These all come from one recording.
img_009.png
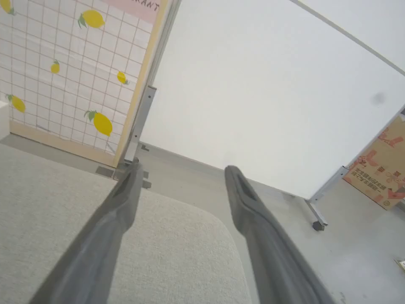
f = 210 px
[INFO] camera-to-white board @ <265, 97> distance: 994 millimetres
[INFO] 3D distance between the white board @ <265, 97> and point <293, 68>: 157 millimetres
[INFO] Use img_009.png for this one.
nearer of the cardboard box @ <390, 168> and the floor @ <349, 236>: The floor
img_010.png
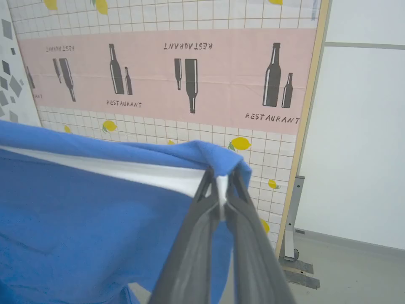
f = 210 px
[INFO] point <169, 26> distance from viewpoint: 677 millimetres
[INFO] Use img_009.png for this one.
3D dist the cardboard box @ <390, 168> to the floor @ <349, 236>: 857 millimetres
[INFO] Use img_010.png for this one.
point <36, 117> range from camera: 1105 millimetres
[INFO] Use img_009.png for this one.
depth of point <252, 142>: 1115 millimetres
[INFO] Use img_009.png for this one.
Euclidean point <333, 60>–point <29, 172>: 1119 millimetres
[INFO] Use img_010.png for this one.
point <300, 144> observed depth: 660 millimetres
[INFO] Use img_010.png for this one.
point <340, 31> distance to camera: 646 millimetres
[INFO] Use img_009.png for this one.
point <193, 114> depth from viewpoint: 1009 millimetres
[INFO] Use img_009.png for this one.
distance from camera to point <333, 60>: 932 millimetres
